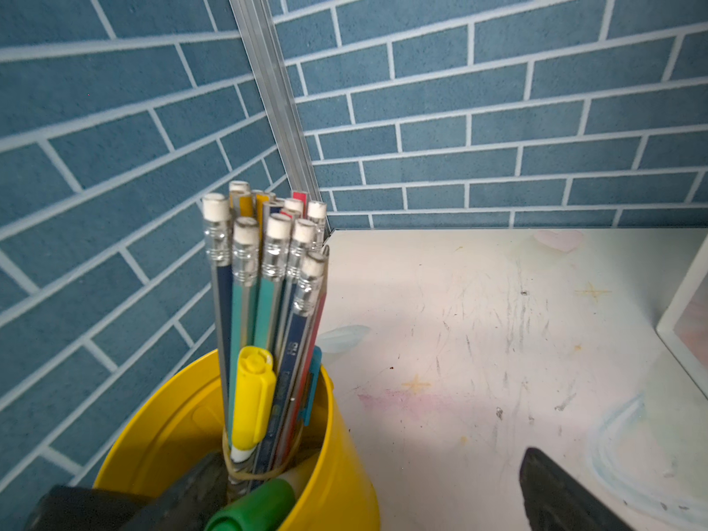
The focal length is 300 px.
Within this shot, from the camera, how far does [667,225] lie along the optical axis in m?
0.35

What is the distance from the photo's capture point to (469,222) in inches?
17.81

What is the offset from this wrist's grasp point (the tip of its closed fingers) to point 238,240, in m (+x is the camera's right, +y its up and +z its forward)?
(-0.041, 0.063, 0.004)

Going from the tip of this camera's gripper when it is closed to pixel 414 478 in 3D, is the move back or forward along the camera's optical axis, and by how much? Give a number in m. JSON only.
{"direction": "forward", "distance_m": 0.095}

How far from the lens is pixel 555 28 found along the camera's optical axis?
0.31 meters

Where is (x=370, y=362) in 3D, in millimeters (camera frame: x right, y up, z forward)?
(15, -85, 269)

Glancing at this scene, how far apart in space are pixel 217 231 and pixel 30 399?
0.24m

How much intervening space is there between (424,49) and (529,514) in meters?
0.42

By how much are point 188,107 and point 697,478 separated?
1.650ft

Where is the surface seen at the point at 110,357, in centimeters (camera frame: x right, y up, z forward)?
(-20.9, -7.5, 26.7)

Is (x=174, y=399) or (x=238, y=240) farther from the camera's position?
(x=174, y=399)

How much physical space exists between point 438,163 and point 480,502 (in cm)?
37.5

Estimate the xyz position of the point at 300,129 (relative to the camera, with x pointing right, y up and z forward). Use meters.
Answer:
(-0.079, 0.190, 0.469)

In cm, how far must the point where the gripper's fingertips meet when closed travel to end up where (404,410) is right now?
14.8

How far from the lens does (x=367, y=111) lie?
0.42 metres

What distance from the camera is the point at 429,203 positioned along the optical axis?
1.516ft

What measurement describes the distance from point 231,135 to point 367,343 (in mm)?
298

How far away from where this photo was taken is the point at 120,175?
0.914 ft

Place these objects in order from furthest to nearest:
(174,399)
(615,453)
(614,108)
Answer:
(614,108) → (615,453) → (174,399)

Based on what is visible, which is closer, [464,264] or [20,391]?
[20,391]

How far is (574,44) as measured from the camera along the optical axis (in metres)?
0.31

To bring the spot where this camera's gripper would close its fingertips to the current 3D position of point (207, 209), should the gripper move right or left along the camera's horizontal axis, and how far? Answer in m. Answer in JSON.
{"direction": "left", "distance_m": 0.050}

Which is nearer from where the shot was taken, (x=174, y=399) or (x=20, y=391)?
(x=174, y=399)

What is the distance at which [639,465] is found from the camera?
0.17 metres

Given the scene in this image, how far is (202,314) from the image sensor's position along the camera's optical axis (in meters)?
0.35

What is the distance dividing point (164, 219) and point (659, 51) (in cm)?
51.3

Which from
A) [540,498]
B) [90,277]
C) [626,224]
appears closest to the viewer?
[540,498]
